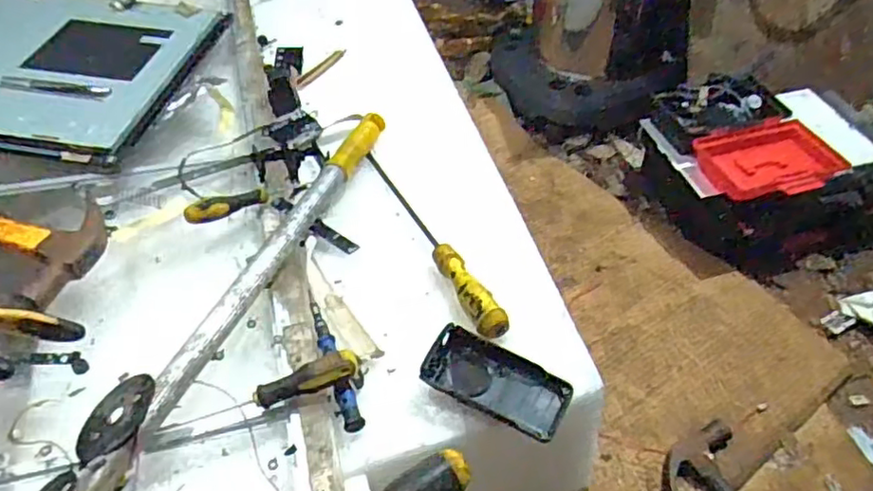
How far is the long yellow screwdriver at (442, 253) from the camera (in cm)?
64.5
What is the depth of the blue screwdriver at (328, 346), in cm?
56.9
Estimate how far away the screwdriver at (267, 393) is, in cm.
51.7
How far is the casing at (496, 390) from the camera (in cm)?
53.4
